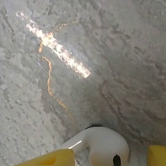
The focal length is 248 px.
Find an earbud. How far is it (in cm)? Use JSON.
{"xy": [106, 150], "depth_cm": 9.2}
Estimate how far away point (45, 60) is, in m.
0.10
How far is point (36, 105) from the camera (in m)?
0.11
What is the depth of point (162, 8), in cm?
8.2
